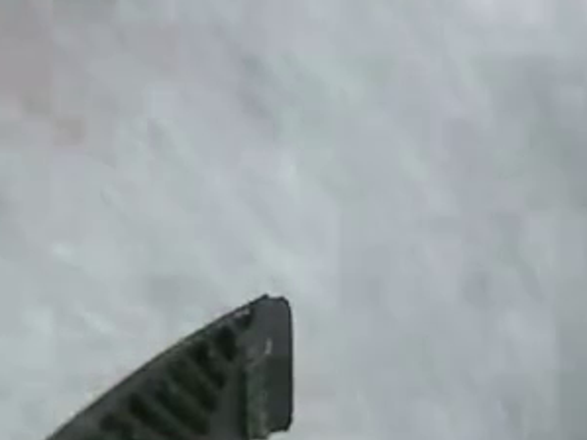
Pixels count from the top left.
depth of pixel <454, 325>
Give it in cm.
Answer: Approx. 23.5 centimetres
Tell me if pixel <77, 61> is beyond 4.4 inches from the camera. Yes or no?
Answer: Yes
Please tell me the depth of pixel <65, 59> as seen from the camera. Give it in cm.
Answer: Approx. 21.0 centimetres
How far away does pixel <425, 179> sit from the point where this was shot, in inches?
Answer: Approx. 8.7 inches
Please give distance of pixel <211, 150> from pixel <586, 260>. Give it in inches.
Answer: Approx. 4.0 inches
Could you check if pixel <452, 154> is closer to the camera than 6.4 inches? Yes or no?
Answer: No
